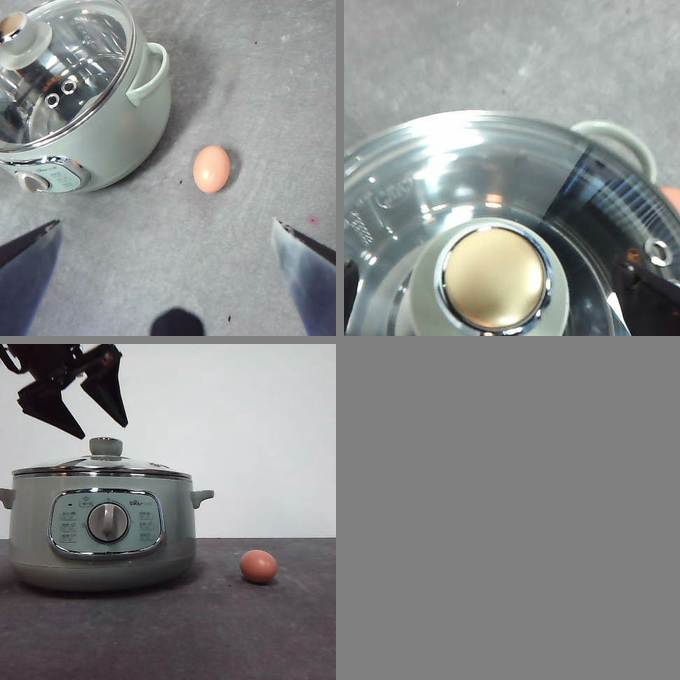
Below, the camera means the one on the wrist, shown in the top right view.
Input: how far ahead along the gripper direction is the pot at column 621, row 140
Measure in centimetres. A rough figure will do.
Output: 15 cm
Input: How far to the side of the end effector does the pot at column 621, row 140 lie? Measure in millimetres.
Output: 93 mm to the right
